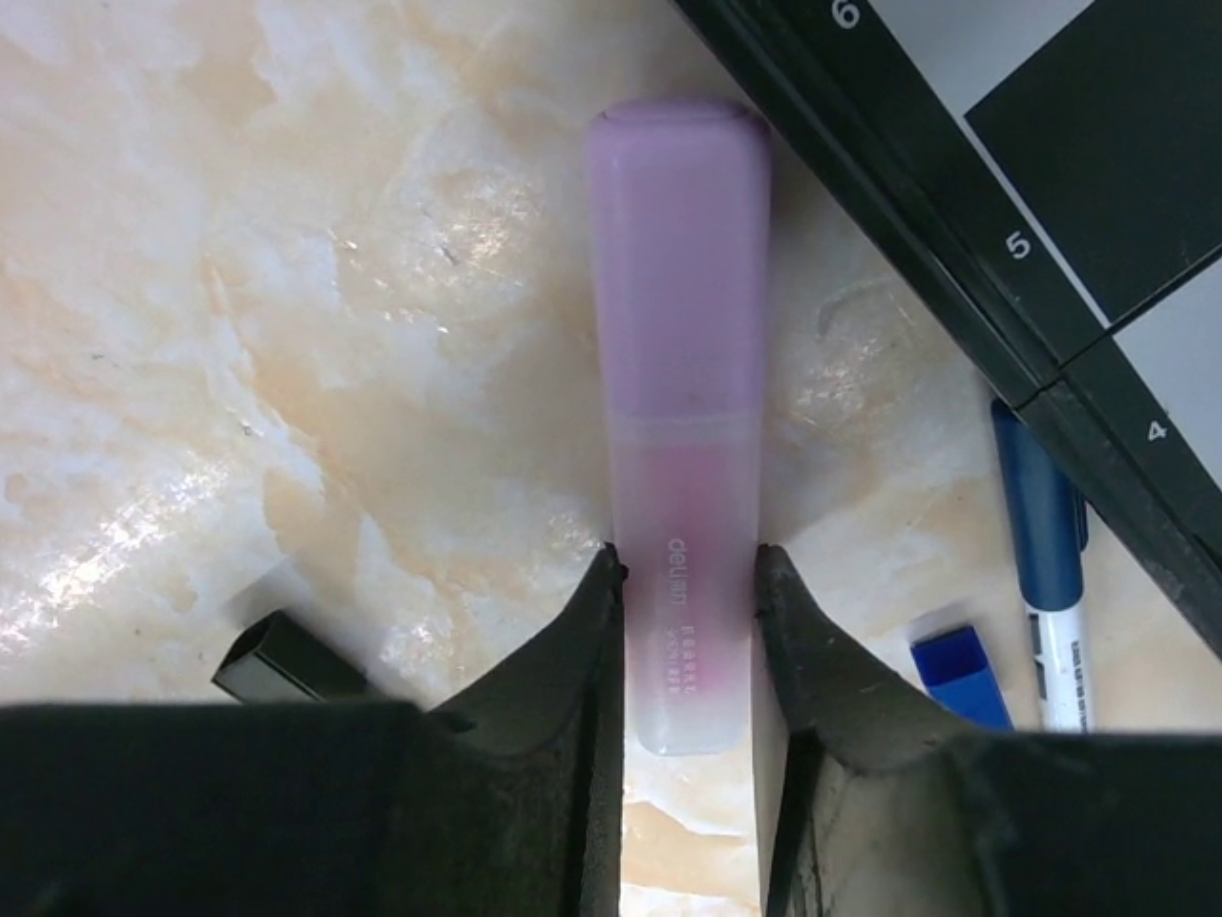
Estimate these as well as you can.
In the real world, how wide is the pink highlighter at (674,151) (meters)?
That'd be about 0.02 m.

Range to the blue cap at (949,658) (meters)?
Looks like 0.16 m.

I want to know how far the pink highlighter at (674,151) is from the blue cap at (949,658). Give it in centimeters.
~11 cm

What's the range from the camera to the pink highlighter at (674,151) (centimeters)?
It's about 10 cm away.

